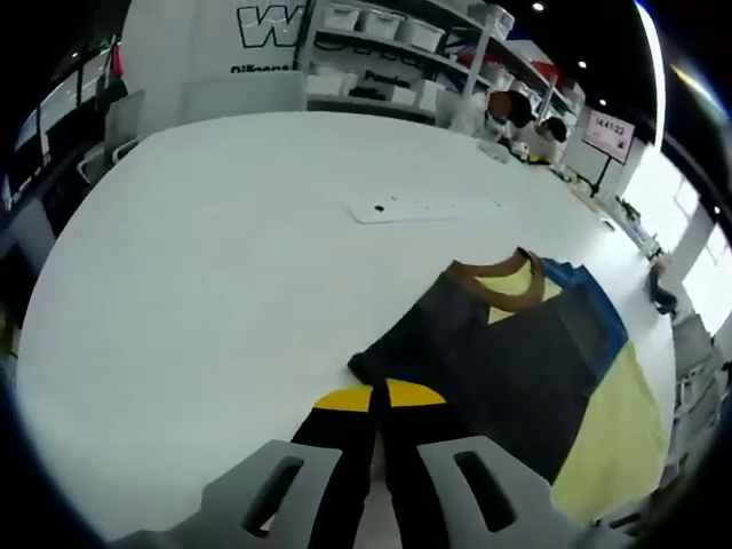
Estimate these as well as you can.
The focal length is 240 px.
What's the distance to the white table at 206,286 from the camera position, in cm? Tell me briefly.
Answer: Around 13.5cm.
Check if the colour-block garment at 514,355 is closer to camera than pixel 304,398. Answer yes or no.
Answer: No
Determine whether the flat white strip at 423,208 is positioned farther from the camera than the brown collar at 499,286. Answer yes or no.
Answer: Yes
Identify whichever of pixel 339,135 and pixel 464,130 lies farther from the camera. Tell me briefly.
Answer: The more distant is pixel 464,130.
